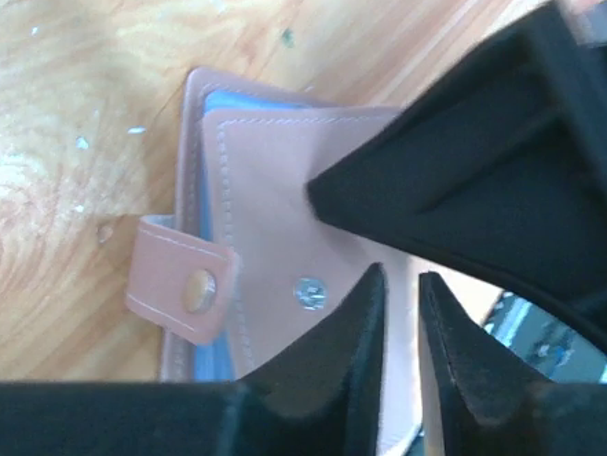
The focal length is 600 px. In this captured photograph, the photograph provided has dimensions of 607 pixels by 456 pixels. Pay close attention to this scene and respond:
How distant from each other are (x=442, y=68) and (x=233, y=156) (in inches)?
4.25

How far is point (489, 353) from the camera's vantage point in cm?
9.0

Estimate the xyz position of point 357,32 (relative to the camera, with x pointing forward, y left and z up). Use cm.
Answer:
(21.2, -2.0, 7.1)

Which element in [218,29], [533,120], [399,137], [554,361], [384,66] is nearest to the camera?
[533,120]

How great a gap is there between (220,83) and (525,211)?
98 millimetres

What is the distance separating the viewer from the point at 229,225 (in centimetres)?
18.4

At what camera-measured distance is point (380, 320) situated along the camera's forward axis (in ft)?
0.401

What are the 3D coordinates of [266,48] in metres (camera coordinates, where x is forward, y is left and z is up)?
(0.190, 0.011, 0.056)

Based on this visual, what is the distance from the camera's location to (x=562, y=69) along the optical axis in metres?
0.114

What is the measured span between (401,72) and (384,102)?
0.050ft

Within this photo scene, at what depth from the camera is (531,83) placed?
0.422 ft

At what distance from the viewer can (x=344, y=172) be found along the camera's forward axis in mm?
165

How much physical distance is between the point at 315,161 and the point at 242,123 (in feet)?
0.098

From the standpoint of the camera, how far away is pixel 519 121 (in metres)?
0.130

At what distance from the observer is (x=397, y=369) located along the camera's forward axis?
233mm

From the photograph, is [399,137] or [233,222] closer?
[399,137]

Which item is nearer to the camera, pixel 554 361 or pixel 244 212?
pixel 244 212

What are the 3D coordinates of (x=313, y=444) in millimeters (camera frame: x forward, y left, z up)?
(46, -1, -17)

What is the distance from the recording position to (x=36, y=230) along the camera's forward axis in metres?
0.154

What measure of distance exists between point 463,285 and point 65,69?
17.6cm

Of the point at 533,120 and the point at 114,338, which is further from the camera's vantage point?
the point at 114,338

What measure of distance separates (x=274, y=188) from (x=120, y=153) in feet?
0.160

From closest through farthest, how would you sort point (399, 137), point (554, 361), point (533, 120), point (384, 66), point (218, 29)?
point (533, 120) → point (399, 137) → point (218, 29) → point (384, 66) → point (554, 361)
